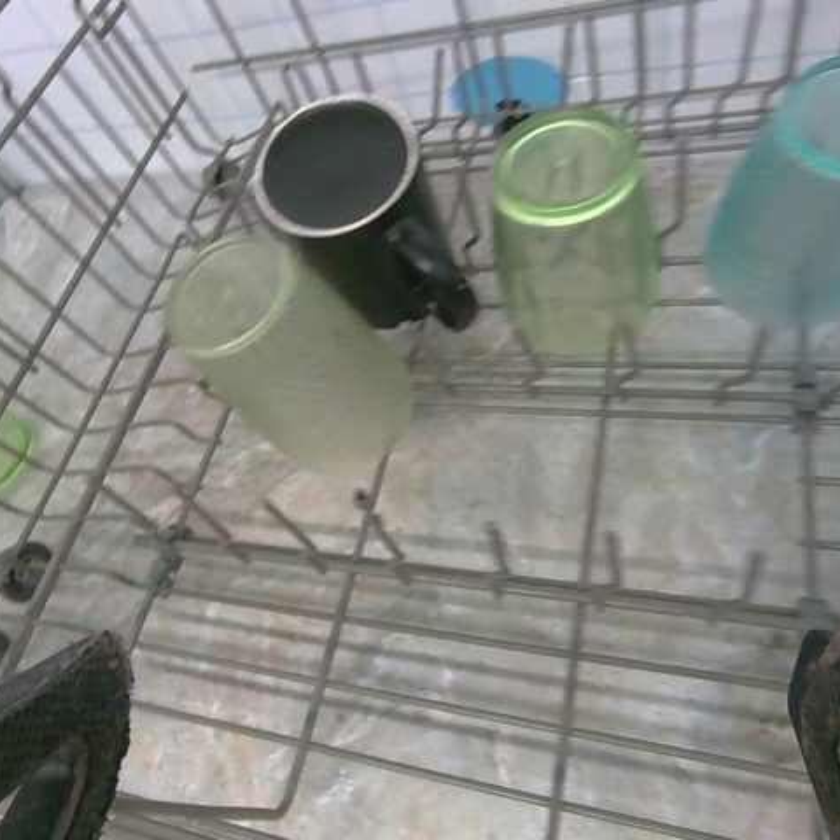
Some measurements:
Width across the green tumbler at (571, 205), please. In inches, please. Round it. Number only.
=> 3
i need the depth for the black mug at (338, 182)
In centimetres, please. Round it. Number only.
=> 32
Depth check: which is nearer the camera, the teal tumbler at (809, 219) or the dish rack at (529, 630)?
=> teal tumbler
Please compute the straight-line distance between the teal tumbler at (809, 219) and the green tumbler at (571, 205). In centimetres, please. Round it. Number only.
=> 9
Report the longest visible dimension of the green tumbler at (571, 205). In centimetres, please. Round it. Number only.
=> 12
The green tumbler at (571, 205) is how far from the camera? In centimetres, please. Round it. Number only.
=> 28
